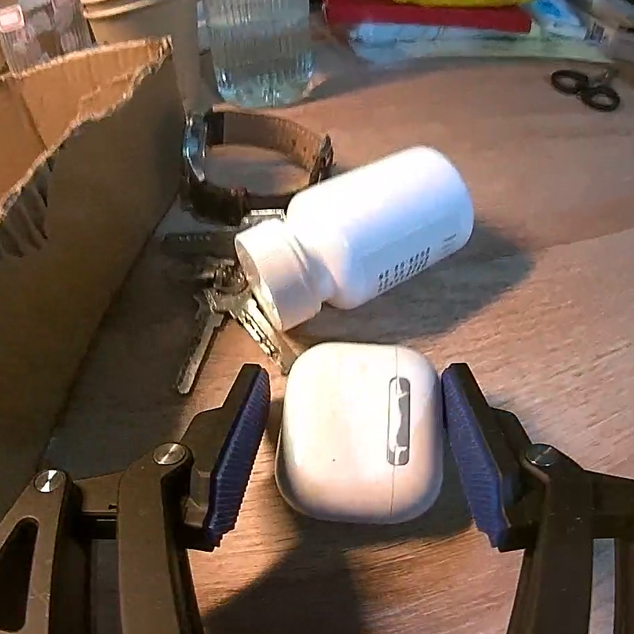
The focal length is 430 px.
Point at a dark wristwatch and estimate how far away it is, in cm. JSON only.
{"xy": [216, 204], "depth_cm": 15.8}
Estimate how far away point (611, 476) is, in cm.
6.8
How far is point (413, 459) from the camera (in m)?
0.095
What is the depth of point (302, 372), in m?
0.109
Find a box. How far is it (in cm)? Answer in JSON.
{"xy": [36, 197], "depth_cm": 9.1}
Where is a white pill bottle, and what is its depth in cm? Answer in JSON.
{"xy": [362, 231], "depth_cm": 12.5}
